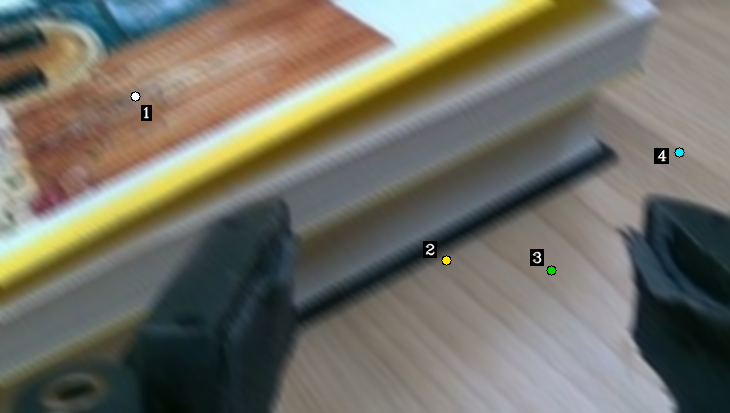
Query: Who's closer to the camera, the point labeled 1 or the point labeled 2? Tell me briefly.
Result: Closer: the point labeled 1
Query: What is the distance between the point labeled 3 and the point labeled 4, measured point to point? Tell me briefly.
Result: 6.2 centimetres
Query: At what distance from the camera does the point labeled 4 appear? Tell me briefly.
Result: About 21.0 centimetres.
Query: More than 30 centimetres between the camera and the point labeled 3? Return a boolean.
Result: False
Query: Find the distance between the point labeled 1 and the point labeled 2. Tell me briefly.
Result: That's roughly 8.7 centimetres.
